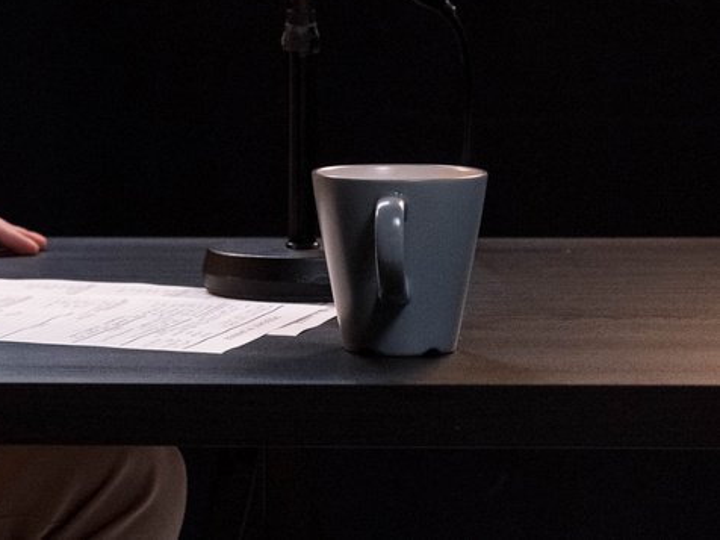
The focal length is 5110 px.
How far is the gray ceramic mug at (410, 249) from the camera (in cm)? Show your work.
Endpoints: (399, 164), (399, 357)
Physical size ≈ 10.2 cm
Apparent size = 357 - 164 = 193 px
Distance from the camera = focal length * physical size / apparent size = 5110 * 10.2 / 193 = 270.1 cm
